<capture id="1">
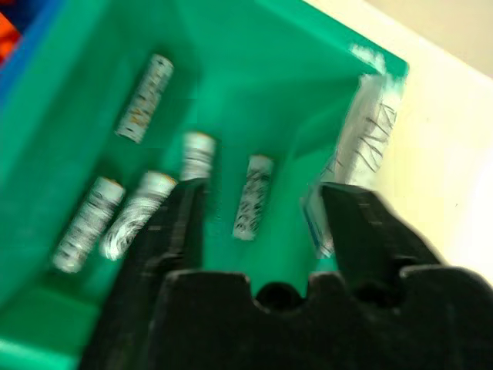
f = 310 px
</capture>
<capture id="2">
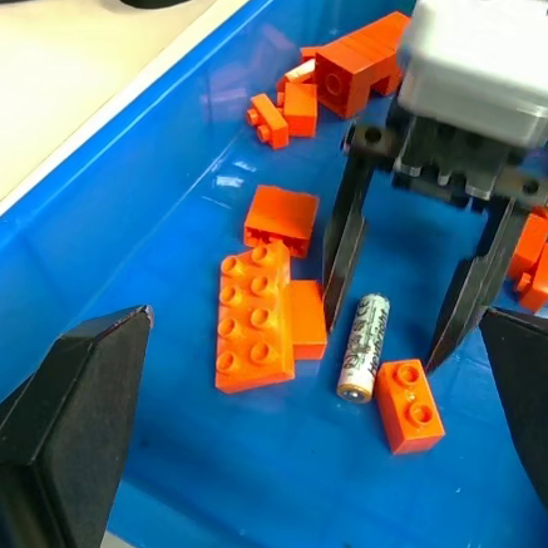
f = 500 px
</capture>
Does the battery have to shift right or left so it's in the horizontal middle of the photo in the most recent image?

left

